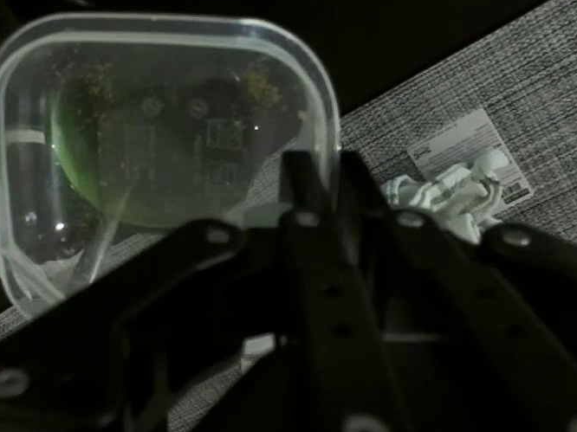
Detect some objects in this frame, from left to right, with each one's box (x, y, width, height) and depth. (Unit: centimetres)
1. crumpled white wrapper: [381, 148, 128, 96]; 33.5 cm
2. white paper label: [408, 108, 126, 102]; 34.1 cm

